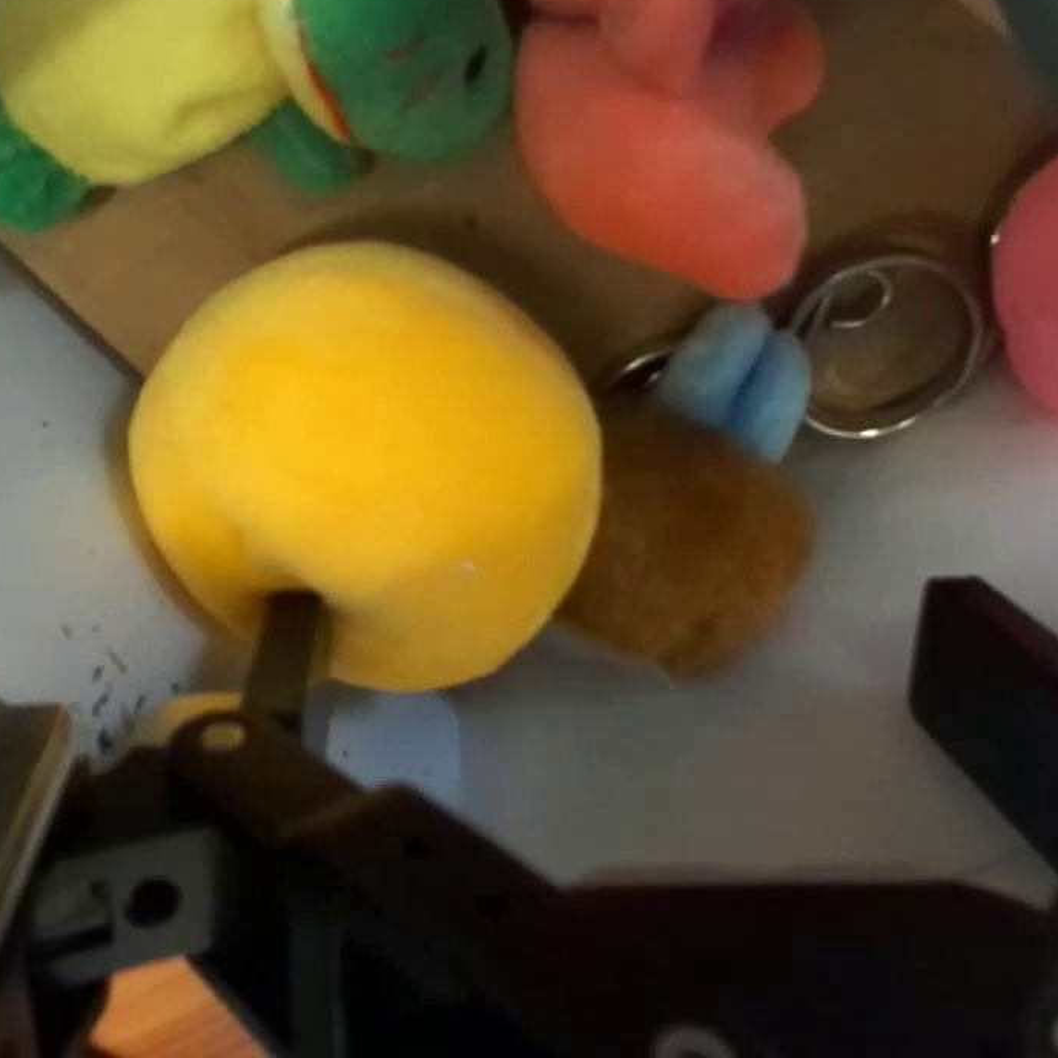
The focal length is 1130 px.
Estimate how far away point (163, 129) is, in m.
0.136
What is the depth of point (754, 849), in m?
0.153
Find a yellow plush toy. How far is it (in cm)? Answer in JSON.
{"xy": [363, 430], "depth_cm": 14.0}
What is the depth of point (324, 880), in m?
0.089
